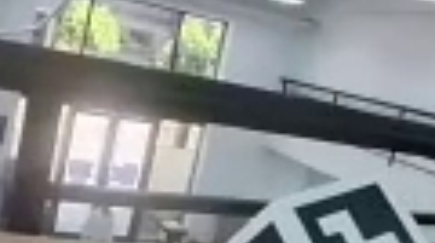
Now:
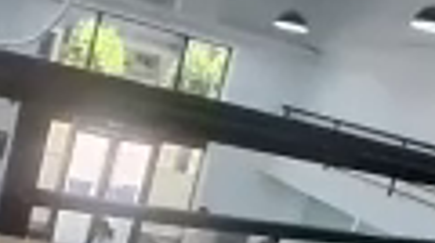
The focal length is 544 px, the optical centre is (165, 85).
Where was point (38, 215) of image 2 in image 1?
[44, 209]
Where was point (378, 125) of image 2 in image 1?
[378, 95]
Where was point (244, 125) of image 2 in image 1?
[243, 103]
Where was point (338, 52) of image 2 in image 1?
[335, 23]
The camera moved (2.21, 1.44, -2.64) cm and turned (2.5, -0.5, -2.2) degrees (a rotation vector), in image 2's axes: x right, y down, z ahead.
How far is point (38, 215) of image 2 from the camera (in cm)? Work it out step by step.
In image 1: (44, 209)
Lens distortion: too large to triangulate
Depth ≈ 94.2 cm
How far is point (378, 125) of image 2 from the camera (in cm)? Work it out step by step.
In image 1: (378, 95)
Lens distortion: too large to triangulate
Depth ≈ 601.0 cm
